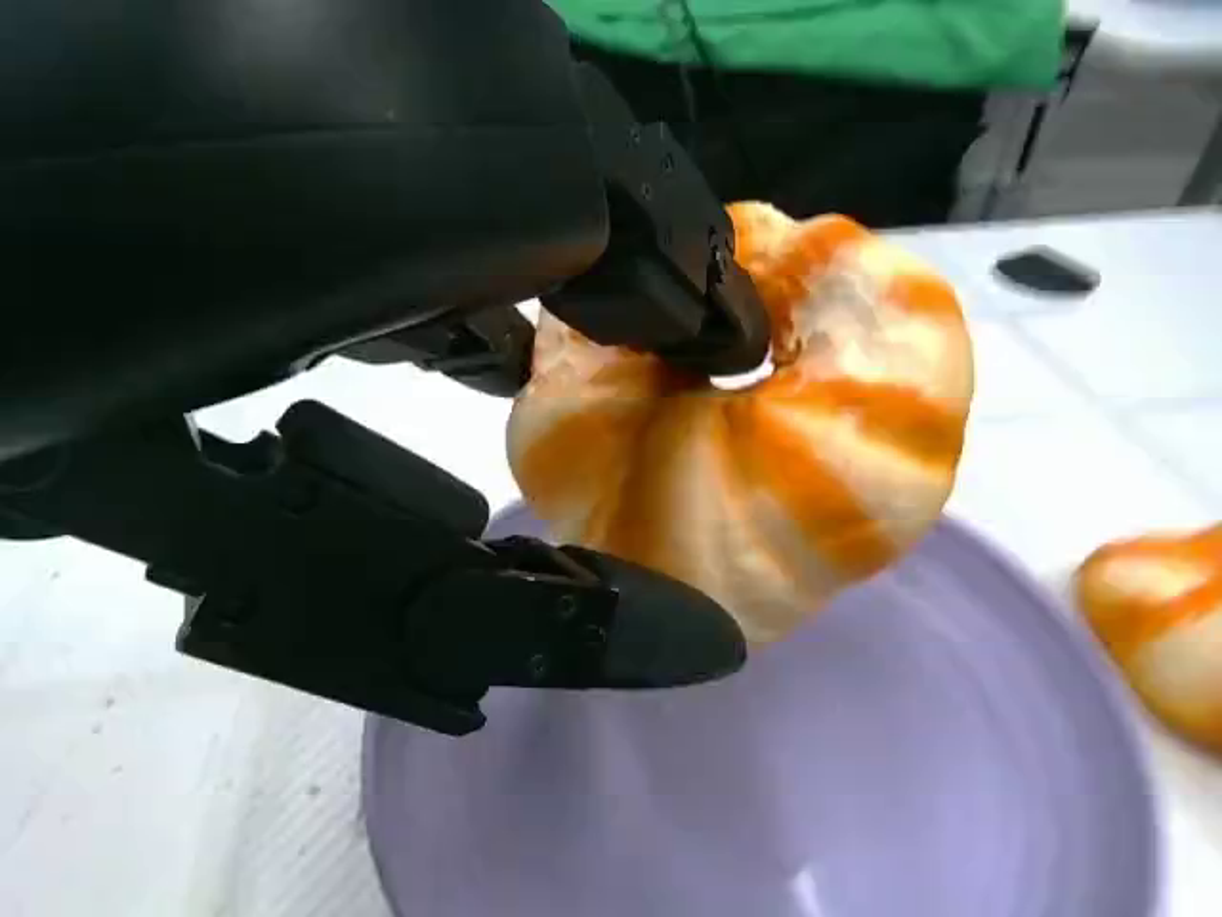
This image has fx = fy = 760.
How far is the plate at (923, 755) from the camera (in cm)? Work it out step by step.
Actual size ≈ 19.5 cm
Edge pixels: (371, 719), (1127, 719)
Apparent size = 1127 - 371 = 756 px
Distance = focal length × actual size / apparent size = 760 × 19.5 / 756 = 19.6 cm
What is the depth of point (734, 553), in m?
0.13
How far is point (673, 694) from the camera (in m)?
0.23
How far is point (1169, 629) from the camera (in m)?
0.21
